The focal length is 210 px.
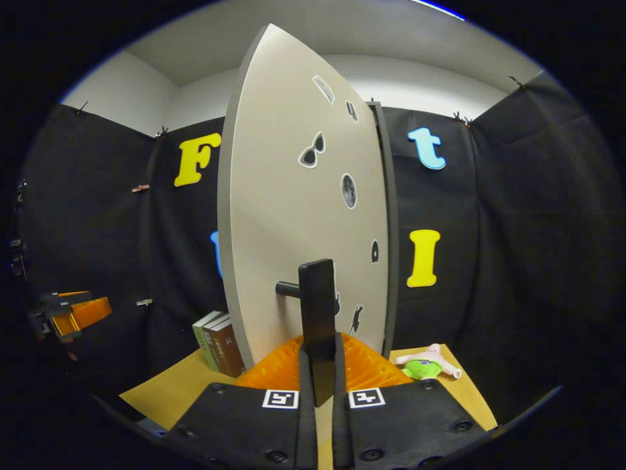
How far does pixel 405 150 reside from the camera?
2.958ft

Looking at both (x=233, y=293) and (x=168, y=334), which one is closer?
(x=233, y=293)

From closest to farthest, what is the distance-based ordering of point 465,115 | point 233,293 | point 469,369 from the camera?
point 233,293
point 469,369
point 465,115

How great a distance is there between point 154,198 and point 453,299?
63.92 inches

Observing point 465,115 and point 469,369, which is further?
point 465,115

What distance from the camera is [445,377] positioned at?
386mm

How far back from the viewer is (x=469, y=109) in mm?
848

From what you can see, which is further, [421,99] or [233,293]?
[421,99]

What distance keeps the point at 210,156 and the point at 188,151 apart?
14.2 cm

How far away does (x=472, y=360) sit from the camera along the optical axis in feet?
2.221

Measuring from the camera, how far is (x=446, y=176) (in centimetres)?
87.9

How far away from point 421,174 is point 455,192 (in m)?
0.214

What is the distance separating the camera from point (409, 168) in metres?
0.901

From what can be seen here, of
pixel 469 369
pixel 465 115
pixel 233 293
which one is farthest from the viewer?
pixel 465 115

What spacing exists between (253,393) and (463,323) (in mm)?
1290

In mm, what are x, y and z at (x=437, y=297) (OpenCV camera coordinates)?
(644, 366, 901)

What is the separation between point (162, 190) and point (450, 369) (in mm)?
1366

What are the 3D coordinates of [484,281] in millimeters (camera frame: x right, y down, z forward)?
(870, 262, 776)

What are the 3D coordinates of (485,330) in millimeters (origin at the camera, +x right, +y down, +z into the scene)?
(863, 539, 676)

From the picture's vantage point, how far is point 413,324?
0.920 meters

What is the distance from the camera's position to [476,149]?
812mm

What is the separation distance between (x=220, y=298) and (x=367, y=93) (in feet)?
4.880

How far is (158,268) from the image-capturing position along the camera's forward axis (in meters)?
0.776
